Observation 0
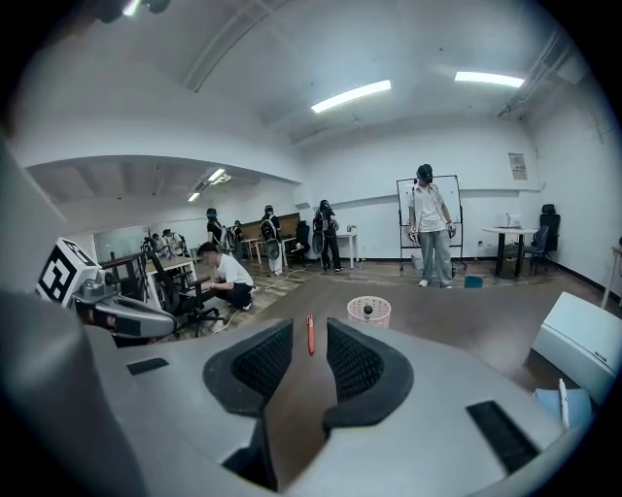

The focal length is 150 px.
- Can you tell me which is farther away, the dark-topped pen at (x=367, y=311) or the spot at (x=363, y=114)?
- The spot at (x=363, y=114).
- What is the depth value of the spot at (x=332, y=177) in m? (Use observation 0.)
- 3.3 m.
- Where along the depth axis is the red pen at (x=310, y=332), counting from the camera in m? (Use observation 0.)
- 0.3 m.
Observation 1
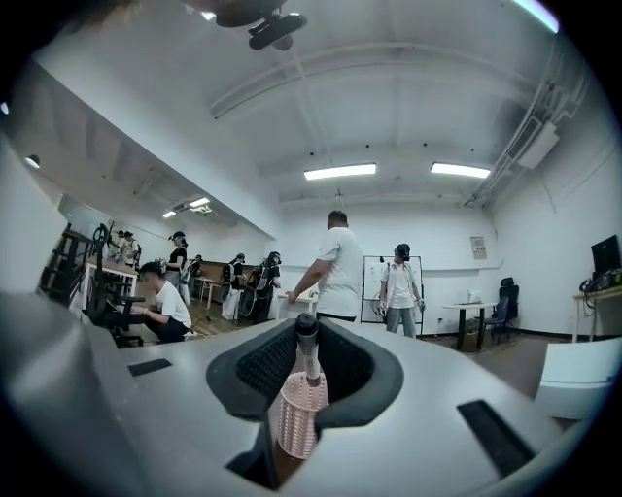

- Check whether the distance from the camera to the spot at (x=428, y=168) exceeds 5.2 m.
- Nope.
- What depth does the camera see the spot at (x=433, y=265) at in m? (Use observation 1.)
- 2.6 m.
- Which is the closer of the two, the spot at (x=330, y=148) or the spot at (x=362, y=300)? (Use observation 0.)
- The spot at (x=362, y=300).
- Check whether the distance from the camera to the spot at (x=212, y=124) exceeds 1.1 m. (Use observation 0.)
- Yep.
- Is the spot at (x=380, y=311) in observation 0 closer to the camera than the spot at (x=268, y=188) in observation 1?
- Yep.
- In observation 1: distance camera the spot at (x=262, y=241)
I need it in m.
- 4.2 m.
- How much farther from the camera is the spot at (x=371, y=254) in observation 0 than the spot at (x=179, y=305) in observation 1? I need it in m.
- 2.0 m.
